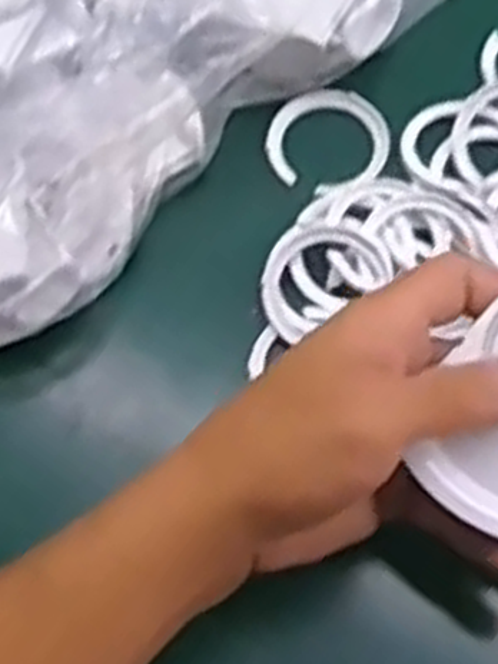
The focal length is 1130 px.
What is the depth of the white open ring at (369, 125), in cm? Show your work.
Edge pixels: (264, 144), (390, 144)
Actual size: about 5.4 cm
Size in the image = 390 - 264 = 126 px
Depth = focal length * actual size / size in the image = 1130 * 5.4 / 126 = 48.4 cm
